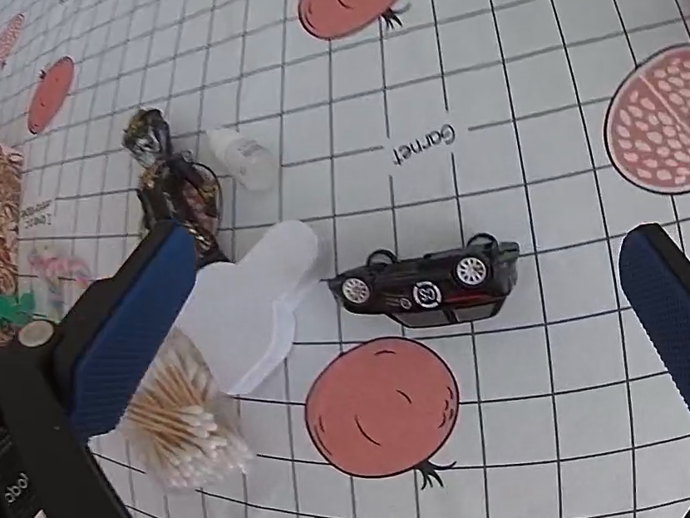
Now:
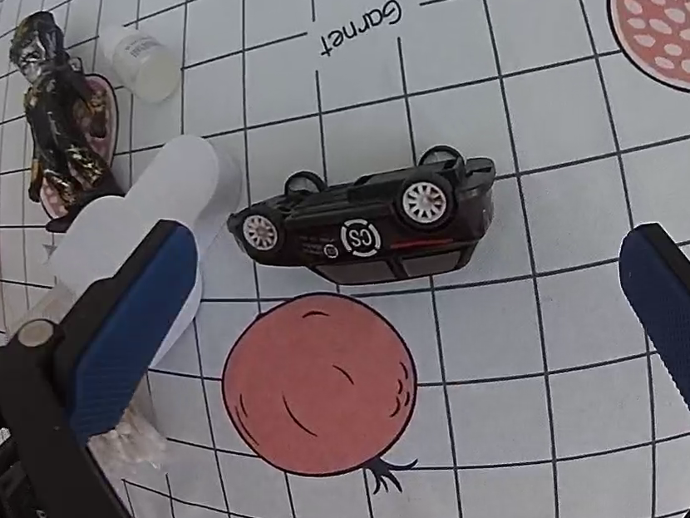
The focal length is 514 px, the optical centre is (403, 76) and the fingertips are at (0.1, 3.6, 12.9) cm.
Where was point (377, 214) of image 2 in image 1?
[438, 278]
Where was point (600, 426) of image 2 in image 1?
[593, 434]
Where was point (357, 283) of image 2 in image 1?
[421, 327]
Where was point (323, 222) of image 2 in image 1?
[401, 283]
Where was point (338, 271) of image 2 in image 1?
[409, 318]
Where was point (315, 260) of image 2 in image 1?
[393, 310]
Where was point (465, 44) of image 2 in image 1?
[501, 160]
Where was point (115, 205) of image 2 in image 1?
[230, 270]
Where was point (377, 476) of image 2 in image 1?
[424, 475]
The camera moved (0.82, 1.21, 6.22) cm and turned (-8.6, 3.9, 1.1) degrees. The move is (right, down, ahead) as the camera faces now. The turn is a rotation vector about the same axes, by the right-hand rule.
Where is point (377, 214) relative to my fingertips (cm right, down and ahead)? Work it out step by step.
Match in image 1: (438, 278)
Lens distortion: too large to triangulate
Depth by eye ≈ 11.0 cm
Right of the camera = (x - centre x) * depth / focal length = (377 - 403) * 11.0 / 514 = -0.6 cm
Down from the camera = (y - centre y) * depth / focal length = (214 - 76) * 11.0 / 514 = 3.0 cm
From the fingertips = (right, down, depth) - fingertips = (-0.6, 3.0, 11.0) - (0.1, 3.6, 12.9) = (-0.7, -0.6, -1.9) cm
Would the fingertips close on that exact spot? maybe
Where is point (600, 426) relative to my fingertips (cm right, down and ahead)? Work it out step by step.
Match in image 1: (593, 434)
Lens distortion: too large to triangulate
Depth by eye ≈ 11.2 cm
Right of the camera ≈ 5.6 cm
Down from the camera ≈ 9.9 cm
From the fingertips = (right, down, depth) - fingertips = (5.6, 9.9, 11.2) - (0.1, 3.6, 12.9) = (5.5, 6.3, -1.7) cm
Would the fingertips close on that exact spot? no
